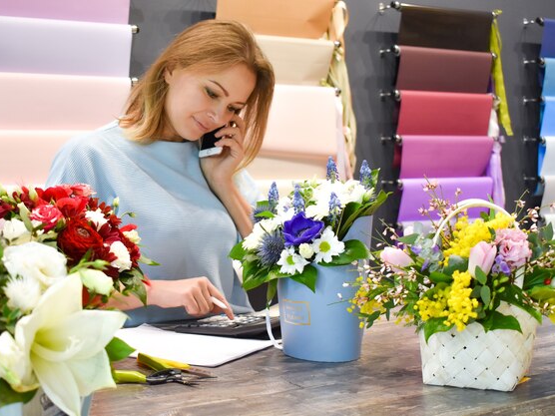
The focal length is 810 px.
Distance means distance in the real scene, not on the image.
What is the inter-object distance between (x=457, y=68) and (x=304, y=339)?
2782 mm

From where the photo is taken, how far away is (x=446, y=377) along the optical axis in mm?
1487

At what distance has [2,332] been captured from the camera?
0.83m

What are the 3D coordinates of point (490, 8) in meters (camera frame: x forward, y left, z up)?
(4.43, -1.16, 1.09)

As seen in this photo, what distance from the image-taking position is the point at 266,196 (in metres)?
3.34

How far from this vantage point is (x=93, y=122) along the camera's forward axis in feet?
10.5

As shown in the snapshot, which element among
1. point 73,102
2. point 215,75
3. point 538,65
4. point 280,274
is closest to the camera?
point 280,274

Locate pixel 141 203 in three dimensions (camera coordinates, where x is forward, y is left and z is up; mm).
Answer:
(2327, 391, 14)

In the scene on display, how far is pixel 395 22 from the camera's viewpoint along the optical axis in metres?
4.12

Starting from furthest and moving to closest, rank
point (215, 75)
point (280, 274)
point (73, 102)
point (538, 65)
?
point (538, 65)
point (73, 102)
point (215, 75)
point (280, 274)

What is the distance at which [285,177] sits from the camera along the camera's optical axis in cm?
362

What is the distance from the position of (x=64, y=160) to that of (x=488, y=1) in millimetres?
2938

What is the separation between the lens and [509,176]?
453 centimetres

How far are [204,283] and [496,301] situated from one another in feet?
2.55

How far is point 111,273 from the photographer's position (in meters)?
1.19

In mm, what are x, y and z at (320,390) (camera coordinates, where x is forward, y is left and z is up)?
(1440, -77, -324)

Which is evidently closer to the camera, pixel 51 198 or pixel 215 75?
pixel 51 198

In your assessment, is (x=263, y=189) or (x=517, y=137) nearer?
(x=263, y=189)

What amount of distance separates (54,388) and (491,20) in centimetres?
382

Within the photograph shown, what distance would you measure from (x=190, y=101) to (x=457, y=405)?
1.30 m

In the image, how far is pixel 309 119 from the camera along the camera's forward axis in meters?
3.60

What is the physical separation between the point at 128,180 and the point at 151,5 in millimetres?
1447

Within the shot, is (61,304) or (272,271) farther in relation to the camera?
(272,271)
